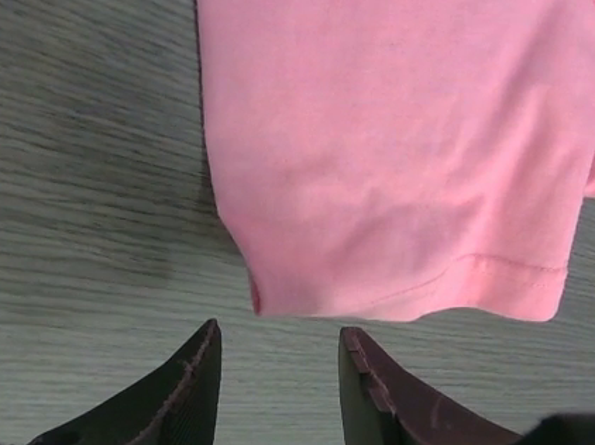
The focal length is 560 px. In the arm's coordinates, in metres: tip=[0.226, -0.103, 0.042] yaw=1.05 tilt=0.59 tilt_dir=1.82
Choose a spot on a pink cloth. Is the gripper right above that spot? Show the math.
Pink cloth: pixel (425, 89)
Going straight down, the gripper lands at: (258, 301)
Gap right in the picture ≈ 0.061 m
Gap up in the picture ≈ 0.055 m
Picture right, in the arm's axes = (cos(yaw), sin(yaw)) = (cos(1.05), sin(1.05)) = (0.498, 0.867)
Picture up, in the arm's axes = (-sin(yaw), cos(yaw)) = (-0.867, 0.498)
Move = gap right × picture right + gap up × picture up = 0.061 × (0.498, 0.867) + 0.055 × (-0.867, 0.498) = (-0.017, 0.080) m
Goal = tip + move = (0.226, -0.103) + (-0.017, 0.080) = (0.209, -0.023) m
Length of the move = √((-0.017)² + 0.080²) = 0.082 m
Lined up (within 0.02 m)? 0.082 ≥ 0.02, so no
